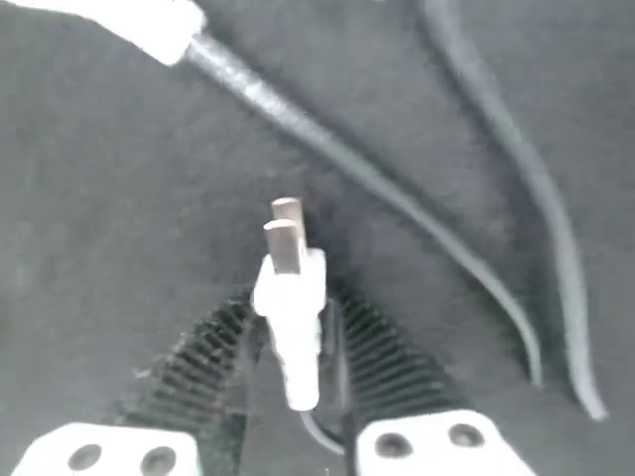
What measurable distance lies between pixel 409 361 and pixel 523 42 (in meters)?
0.07

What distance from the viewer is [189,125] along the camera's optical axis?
9.2 cm

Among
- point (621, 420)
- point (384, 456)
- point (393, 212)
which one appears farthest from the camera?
point (621, 420)

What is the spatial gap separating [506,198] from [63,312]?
116 millimetres

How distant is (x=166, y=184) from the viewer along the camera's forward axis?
99 millimetres

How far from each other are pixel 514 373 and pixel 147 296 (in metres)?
0.10

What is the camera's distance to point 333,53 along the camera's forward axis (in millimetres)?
83

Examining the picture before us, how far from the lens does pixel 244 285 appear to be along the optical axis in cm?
11.3

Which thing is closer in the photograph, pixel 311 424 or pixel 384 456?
pixel 384 456

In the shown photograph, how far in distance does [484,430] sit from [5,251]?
11.7 cm

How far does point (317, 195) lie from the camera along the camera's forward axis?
0.323 feet

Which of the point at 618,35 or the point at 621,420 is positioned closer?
the point at 618,35

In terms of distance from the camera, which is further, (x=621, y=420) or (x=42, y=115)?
(x=621, y=420)

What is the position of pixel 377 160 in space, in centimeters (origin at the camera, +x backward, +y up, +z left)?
(-9.3, 1.6, -1.0)

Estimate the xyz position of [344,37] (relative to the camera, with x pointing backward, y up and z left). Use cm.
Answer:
(-8.2, 3.7, -0.3)

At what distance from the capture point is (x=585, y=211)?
9.7cm

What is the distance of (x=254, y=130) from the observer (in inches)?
3.61

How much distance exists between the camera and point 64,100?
0.299ft

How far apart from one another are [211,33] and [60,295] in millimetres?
80

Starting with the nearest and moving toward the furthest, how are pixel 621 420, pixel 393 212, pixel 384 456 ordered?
pixel 384 456 < pixel 393 212 < pixel 621 420

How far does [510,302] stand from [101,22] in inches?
4.21

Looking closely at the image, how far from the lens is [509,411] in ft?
0.43

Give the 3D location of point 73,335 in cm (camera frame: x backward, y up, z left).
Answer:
(-12.6, -2.7, 7.1)
